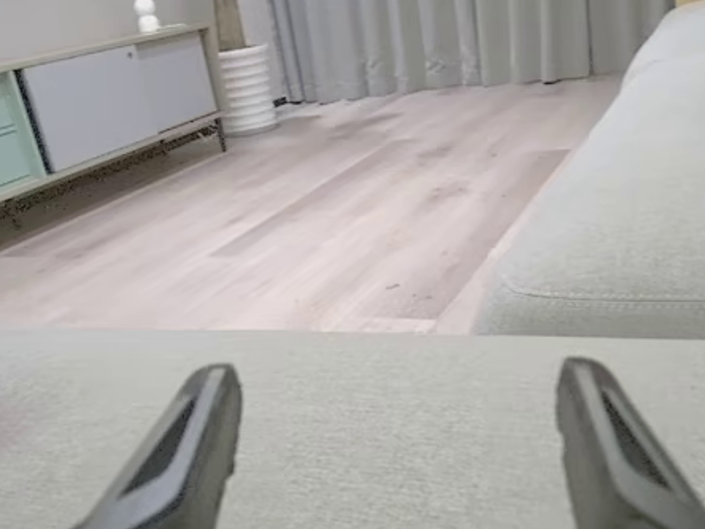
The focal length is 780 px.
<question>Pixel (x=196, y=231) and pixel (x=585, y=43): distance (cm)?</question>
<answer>214.7 centimetres</answer>
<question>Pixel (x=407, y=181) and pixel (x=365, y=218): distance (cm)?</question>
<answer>32.6 centimetres</answer>
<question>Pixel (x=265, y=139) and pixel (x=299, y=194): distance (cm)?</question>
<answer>105.1 centimetres</answer>
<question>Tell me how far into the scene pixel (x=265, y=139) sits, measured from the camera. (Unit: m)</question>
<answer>3.365 metres</answer>
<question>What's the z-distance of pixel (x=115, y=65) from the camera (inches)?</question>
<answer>105.5 inches</answer>
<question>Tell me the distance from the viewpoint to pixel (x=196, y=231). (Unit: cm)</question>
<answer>219.4 centimetres</answer>
